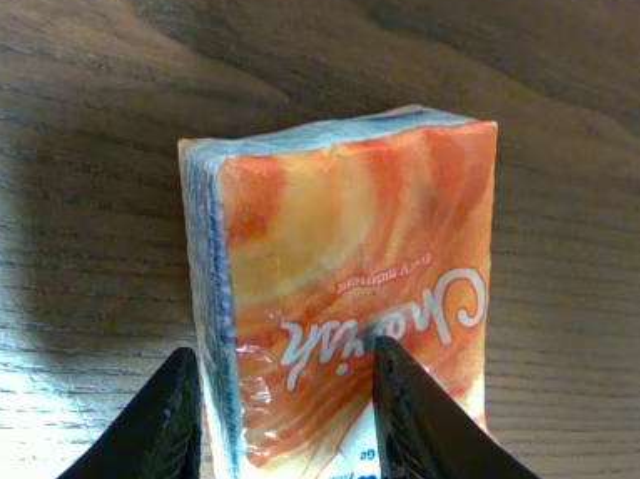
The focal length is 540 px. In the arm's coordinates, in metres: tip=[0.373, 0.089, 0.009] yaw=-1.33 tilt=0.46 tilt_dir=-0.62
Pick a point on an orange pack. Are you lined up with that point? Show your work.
Orange pack: at (346, 262)
Going straight down, the gripper lands at: (271, 391)
Error right in the picture ~ 0.010 m
Error up in the picture ~ 0.024 m
Picture right, in the arm's axes = (cos(yaw), sin(yaw)) = (cos(-1.33), sin(-1.33)) = (0.238, -0.971)
Picture up, in the arm's axes = (-sin(yaw), cos(yaw)) = (0.971, 0.238)
Move = error right * picture right + error up * picture up = 0.010 * (0.238, -0.971) + 0.024 * (0.971, 0.238) = (0.026, -0.004) m
New position = tip + move = (0.373, 0.089) + (0.026, -0.004) = (0.399, 0.085) m
Length of the move = sqrt(0.026**2 + (-0.004)**2) = 0.026 m
Lined up (within 0.02 m)? 0.026 >= 0.02, so no
